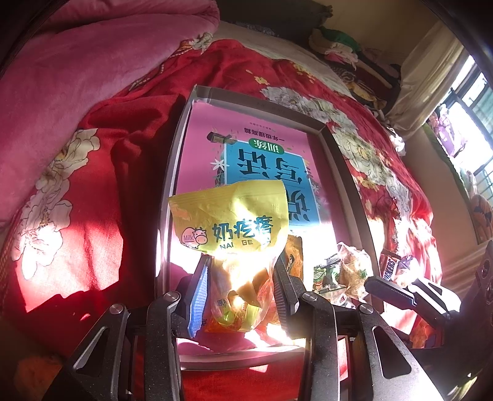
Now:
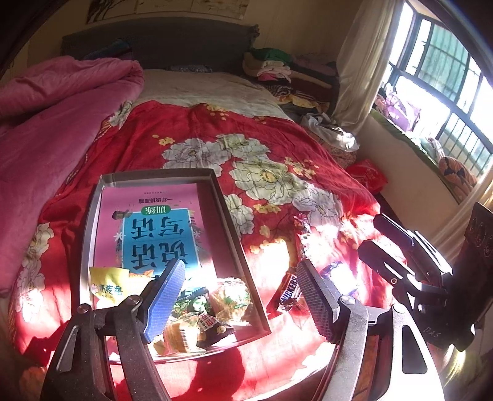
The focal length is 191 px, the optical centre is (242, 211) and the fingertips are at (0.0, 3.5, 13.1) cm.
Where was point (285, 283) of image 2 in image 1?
[383, 264]
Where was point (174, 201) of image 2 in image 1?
[286, 143]
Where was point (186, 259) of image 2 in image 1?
[308, 215]
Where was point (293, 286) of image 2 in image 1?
[390, 269]
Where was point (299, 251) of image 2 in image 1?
[391, 235]
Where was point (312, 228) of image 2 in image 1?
[397, 217]
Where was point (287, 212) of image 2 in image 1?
[383, 194]
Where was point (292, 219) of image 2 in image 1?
[388, 202]
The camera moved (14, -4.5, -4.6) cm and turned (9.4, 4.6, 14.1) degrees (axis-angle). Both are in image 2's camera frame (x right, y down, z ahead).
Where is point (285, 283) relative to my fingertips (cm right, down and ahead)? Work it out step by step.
Match in image 1: (383, 264)
Lens distortion: too large to triangulate
Depth by eye ≈ 26.6 cm
Right of the camera ≈ 6.4 cm
Down from the camera ≈ 10.8 cm
Offset = (right, down, depth) - fingertips = (6.4, 10.8, 26.6) - (0.0, 3.5, 13.1) = (6.4, 7.3, 13.5) cm
Would the fingertips close on that exact spot? no
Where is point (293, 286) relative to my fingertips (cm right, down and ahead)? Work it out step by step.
Match in image 1: (390, 269)
Lens distortion: too large to triangulate
Depth by eye ≈ 25.2 cm
Right of the camera ≈ 7.2 cm
Down from the camera ≈ 10.8 cm
Offset = (right, down, depth) - fingertips = (7.2, 10.8, 25.2) - (0.0, 3.5, 13.1) = (7.2, 7.3, 12.1) cm
Would the fingertips close on that exact spot? no
